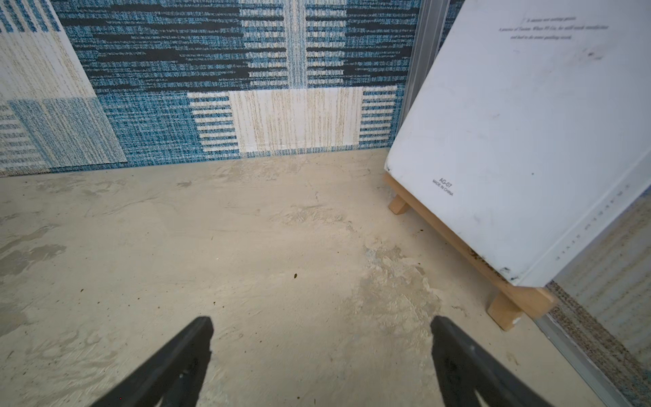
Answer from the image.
Q1. State whether the pale wooden stand at (516,300) appears left or right of the gripper.
A1. Right

Q2. How far away from the viewer does the pale wooden stand at (516,300) sit in inches?
A2. Approximately 7.0 inches

